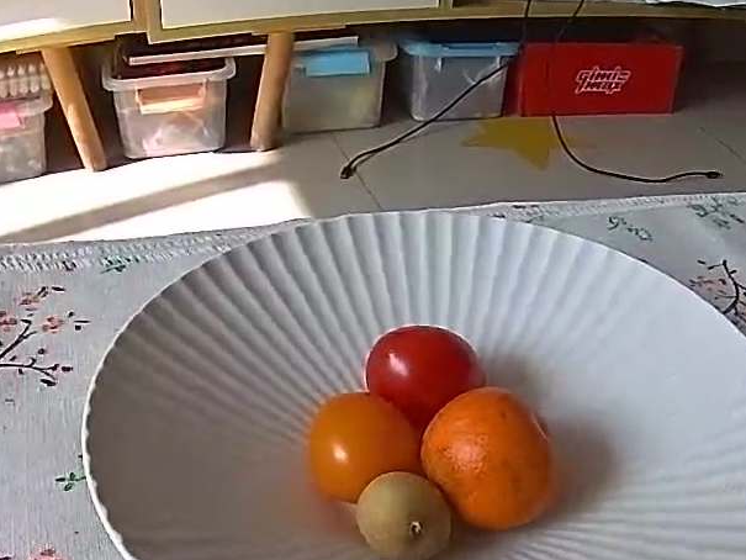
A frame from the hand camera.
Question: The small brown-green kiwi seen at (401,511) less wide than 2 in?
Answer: yep

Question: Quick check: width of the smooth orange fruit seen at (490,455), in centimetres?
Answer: 3

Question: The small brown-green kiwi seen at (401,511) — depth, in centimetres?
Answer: 24

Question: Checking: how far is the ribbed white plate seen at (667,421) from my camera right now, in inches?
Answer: 11

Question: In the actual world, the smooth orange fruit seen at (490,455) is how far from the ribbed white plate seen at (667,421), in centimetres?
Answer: 7

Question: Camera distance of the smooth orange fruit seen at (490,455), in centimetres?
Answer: 25

